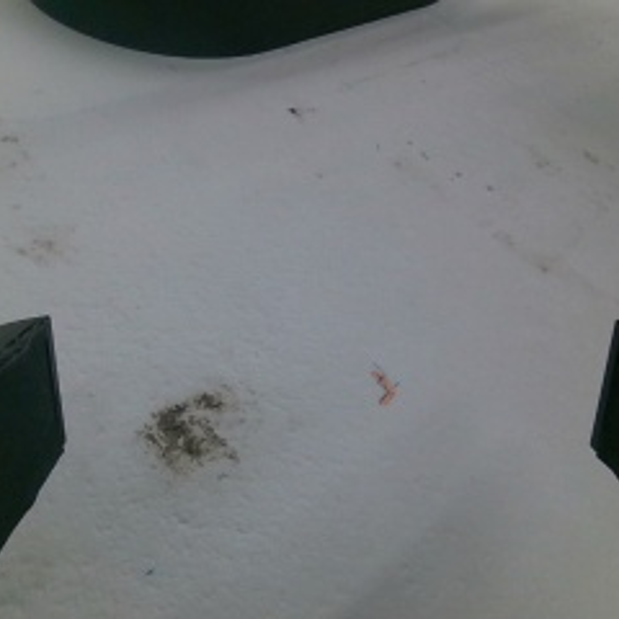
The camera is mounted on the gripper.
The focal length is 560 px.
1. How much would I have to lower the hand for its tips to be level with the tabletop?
~0.039 metres.
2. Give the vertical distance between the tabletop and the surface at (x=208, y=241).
~0.000 metres.
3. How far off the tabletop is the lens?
~0.125 metres.
